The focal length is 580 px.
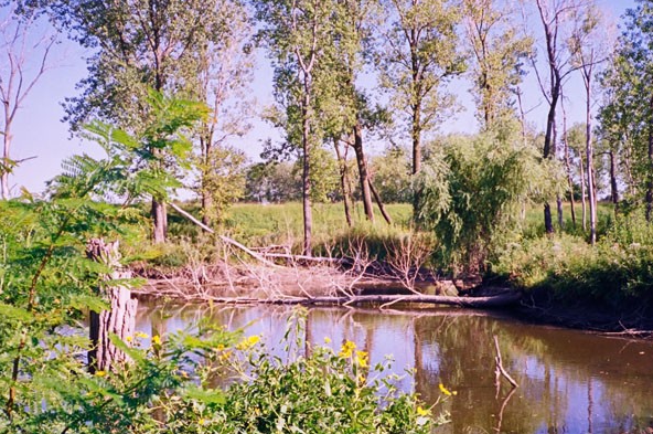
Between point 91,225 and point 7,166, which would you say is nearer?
point 91,225

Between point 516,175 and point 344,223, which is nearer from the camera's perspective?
point 516,175

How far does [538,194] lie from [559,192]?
80 centimetres

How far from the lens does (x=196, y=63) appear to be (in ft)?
78.1

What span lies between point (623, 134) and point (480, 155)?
5.57 meters

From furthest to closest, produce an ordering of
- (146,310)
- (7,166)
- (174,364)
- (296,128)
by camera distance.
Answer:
(296,128) → (146,310) → (7,166) → (174,364)

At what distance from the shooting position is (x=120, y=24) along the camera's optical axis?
22769mm

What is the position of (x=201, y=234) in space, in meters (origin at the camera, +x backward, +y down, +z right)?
(-20.18, 0.63, -4.33)

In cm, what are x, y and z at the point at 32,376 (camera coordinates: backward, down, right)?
(-287, 78, -144)

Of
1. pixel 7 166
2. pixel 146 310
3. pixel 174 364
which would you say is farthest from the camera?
pixel 146 310

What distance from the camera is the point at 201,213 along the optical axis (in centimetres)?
2310

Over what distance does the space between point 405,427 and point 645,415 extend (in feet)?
13.7

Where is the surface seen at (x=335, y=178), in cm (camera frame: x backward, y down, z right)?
(-2355, -156, 40)

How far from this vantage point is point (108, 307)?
2664 mm

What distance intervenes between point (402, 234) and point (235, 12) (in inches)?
459

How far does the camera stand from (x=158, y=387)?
2.39 meters

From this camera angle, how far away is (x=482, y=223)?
628 inches

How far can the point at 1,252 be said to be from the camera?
8.93 feet

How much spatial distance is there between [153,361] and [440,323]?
416 inches

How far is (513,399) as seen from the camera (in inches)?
285

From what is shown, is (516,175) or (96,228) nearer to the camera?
(96,228)

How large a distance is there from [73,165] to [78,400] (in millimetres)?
1015

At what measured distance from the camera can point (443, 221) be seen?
16.0 metres
